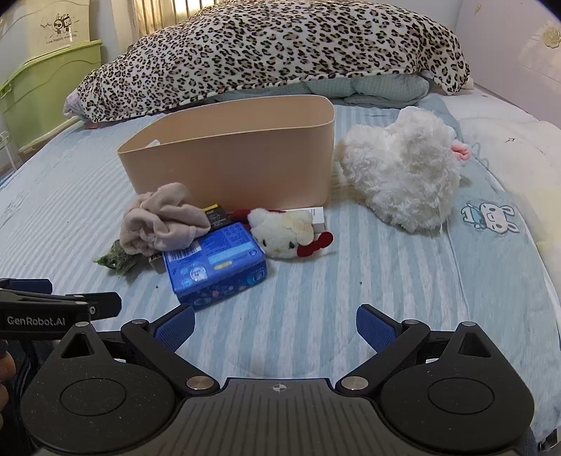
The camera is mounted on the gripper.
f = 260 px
- If a laser pointer's dot moved from the red bow to the blue tissue pack on a screen displaying this picture, would it travel right or left?
= left
- Would someone be mistaken to describe the beige plastic bin near (238, 158) as smaller than the blue tissue pack?
= yes
- A vertical partition drawn in the image halfway between the green snack packet near (117, 259) and the red bow splits the picture in two. Which part holds the red bow: left or right?
= right
- Reading the scene left to right like a line of text, which comes first, the green snack packet near (117, 259) or the blue tissue pack?
= the green snack packet
